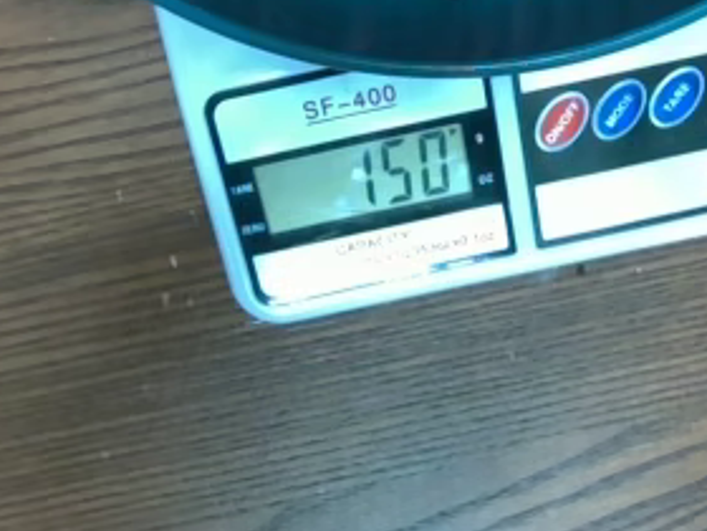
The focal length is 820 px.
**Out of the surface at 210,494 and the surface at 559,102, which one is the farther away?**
The surface at 210,494

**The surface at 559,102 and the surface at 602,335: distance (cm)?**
7.2 cm

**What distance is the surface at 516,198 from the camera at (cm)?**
20.8 cm

